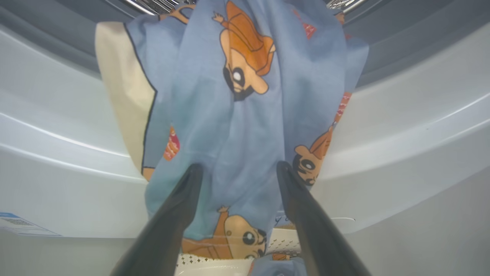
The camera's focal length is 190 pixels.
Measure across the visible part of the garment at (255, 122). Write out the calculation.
Physical span ≈ 14.0 cm
Edges: (128, 152), (343, 102)
Span in pixels = sqrt((343 - 128)^2 + (152 - 102)^2) = 221 px
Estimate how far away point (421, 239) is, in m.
0.442
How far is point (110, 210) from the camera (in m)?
0.224
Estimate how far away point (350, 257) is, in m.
0.056
